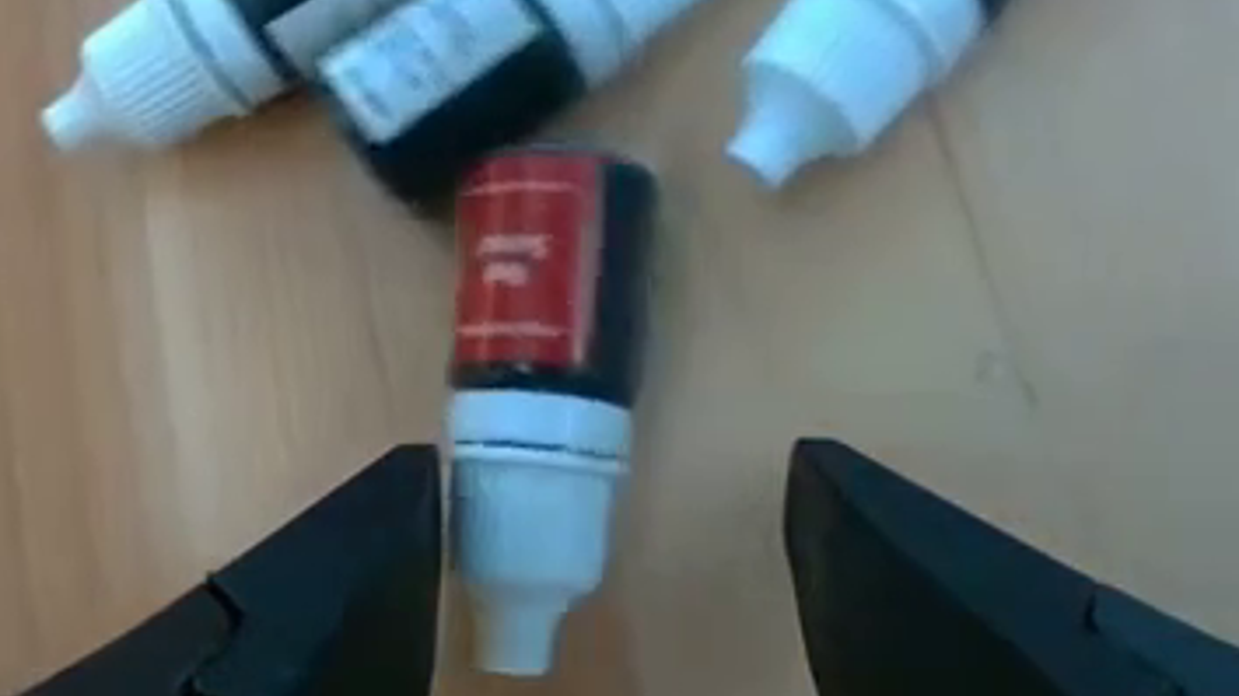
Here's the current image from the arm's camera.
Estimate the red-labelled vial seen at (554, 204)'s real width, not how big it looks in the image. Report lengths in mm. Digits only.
16
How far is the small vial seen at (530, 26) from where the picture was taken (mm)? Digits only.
106
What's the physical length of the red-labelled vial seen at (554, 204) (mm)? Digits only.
48
